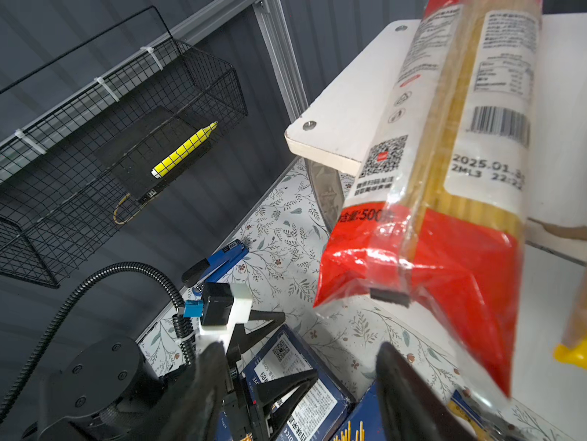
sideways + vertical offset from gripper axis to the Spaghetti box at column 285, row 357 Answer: 2.0 cm to the left and 25.8 cm down
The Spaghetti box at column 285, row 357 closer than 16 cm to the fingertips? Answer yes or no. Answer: no
